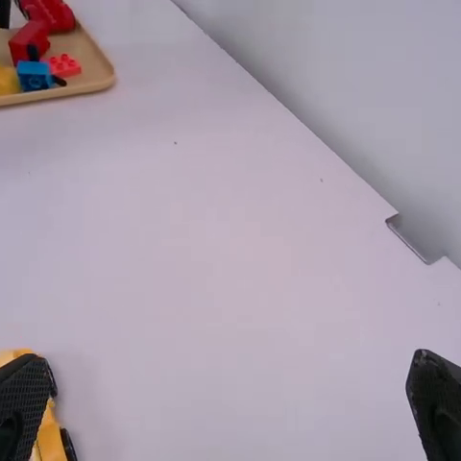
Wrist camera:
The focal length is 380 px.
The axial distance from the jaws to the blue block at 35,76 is 38.3 centimeters.
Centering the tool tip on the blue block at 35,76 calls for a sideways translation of 21.3 centimeters to the left.
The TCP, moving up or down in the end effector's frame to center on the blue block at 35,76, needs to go 5.0 centimeters up.
